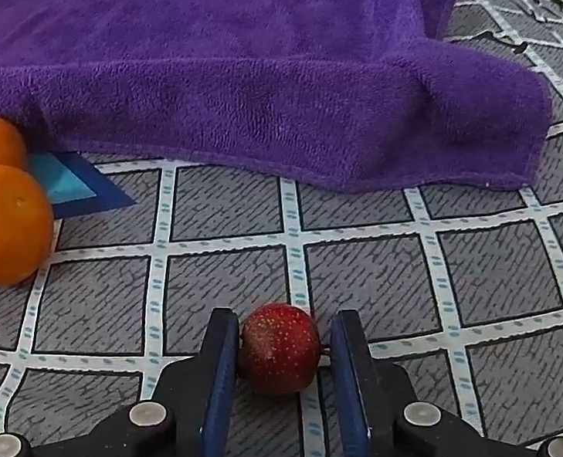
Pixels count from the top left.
Along the camera's viewing axis, the purple towel at pixel (198, 40) is 219 millimetres out.
A string stretched from the small dark red speckled fruit at pixel (279, 349) to the spot at pixel (28, 103) would measure 133 millimetres.
The spot at pixel (361, 359) sits 95 millimetres from the camera.
